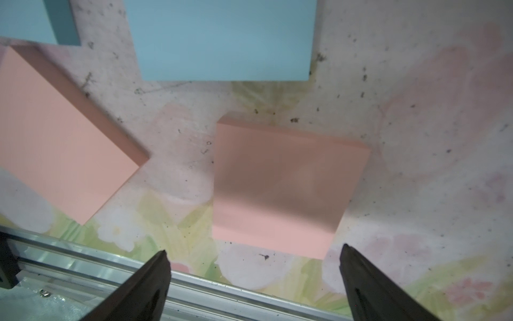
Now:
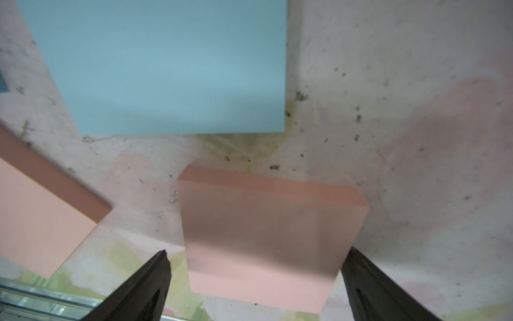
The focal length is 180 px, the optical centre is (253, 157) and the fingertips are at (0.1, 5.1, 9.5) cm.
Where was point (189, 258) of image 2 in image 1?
[214, 206]
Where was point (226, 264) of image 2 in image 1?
[246, 214]
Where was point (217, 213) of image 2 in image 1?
[245, 157]
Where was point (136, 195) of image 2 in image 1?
[173, 145]
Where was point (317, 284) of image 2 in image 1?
[320, 233]
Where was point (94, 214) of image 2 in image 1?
[137, 159]
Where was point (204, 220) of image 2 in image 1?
[234, 164]
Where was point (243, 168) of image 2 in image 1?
[268, 120]
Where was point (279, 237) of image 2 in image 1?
[294, 182]
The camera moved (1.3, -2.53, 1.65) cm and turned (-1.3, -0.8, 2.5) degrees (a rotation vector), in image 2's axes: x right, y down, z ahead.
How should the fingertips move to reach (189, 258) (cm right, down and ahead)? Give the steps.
Match in image 1: (214, 206)
Lens distortion: small
Corrected for the turn = (214, 206) rotated by (1.3, 0.8, -2.5) degrees = (219, 203)
Disparity in y = 203 - 258 = -55 px
Pixels from centre = 203 - 157 = 46 px
Depth = (focal length × move down - pixels from centre × move ahead) / disparity = (180 × (-2.53) - 46 × 1.65) / (-55) = (-455.4 - 75.9) / (-55) = -531.3 / (-55) = 9.7 cm
Right of the camera ≈ -3.5 cm
Down from the camera ≈ 5.1 cm
From the fingertips = (right, down, depth) - fingertips = (-3.5, 5.1, 9.7) - (0.1, 5.1, 9.5) = (-3.6, 0.0, 0.2) cm
Would the fingertips close on that exact spot? maybe
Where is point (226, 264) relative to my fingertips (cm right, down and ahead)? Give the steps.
Match in image 1: (246, 214)
Lens distortion: small
Corrected for the turn = (246, 214) rotated by (1.3, 0.8, -2.5) degrees = (251, 210)
Disparity in y = 210 - 264 = -54 px
Pixels from centre = 210 - 157 = 53 px
Depth = (focal length × move down - pixels from centre × move ahead) / disparity = (180 × (-2.53) - 53 × 1.65) / (-54) = (-455.4 - 87.45) / (-54) = -542.85 / (-54) = 10.1 cm
Right of the camera ≈ -1.5 cm
Down from the camera ≈ 5.7 cm
From the fingertips = (right, down, depth) - fingertips = (-1.5, 5.7, 10.1) - (0.1, 5.1, 9.5) = (-1.6, 0.6, 0.6) cm
Would the fingertips close on that exact spot? yes
